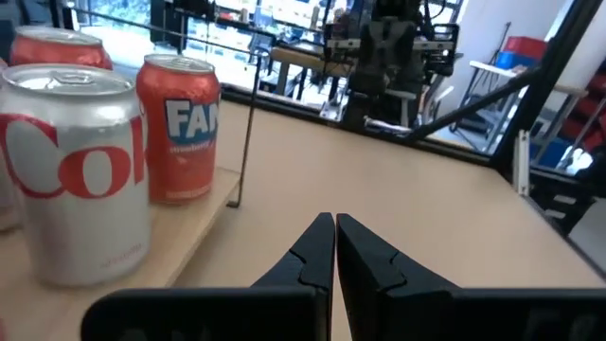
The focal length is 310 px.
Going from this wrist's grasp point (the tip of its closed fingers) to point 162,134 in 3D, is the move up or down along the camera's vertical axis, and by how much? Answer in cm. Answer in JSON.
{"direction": "up", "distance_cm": 5.1}

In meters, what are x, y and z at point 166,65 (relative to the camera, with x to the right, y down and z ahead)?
(-0.106, -0.083, 0.232)

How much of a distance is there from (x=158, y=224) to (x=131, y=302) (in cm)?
24.2

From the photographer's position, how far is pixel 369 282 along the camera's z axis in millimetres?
67

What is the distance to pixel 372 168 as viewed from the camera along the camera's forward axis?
596 mm

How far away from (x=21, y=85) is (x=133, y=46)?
4.940 metres

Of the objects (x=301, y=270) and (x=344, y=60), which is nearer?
(x=301, y=270)

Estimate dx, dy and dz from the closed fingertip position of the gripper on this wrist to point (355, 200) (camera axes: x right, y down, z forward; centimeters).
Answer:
(6.6, 2.1, 36.3)

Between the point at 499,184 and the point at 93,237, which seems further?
the point at 499,184

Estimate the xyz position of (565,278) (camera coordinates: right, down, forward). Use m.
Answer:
(0.349, 0.139, 0.406)

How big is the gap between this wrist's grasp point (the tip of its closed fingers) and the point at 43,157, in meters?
0.139

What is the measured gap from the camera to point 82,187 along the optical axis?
0.154 metres

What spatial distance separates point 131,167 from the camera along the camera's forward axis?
0.170 metres

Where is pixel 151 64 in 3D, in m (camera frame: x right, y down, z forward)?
(-0.117, -0.083, 0.230)

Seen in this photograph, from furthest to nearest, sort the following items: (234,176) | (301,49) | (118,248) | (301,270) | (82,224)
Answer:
1. (301,49)
2. (234,176)
3. (118,248)
4. (82,224)
5. (301,270)

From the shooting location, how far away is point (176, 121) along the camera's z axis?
239 mm

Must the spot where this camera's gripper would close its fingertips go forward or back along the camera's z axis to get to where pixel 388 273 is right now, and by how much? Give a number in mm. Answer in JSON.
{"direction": "back", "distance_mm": 46}

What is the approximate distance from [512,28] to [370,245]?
487.9 centimetres

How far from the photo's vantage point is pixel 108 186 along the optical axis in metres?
0.161

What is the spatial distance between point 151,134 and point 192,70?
0.200 ft

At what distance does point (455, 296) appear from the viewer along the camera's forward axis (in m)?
0.036

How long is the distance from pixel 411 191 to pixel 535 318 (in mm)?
528

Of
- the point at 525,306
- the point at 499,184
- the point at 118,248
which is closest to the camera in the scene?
the point at 525,306

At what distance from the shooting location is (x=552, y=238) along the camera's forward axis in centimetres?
50.2

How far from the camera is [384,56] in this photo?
0.419 metres

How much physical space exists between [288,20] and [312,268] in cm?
398.0

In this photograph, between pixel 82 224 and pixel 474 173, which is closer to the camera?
pixel 82 224
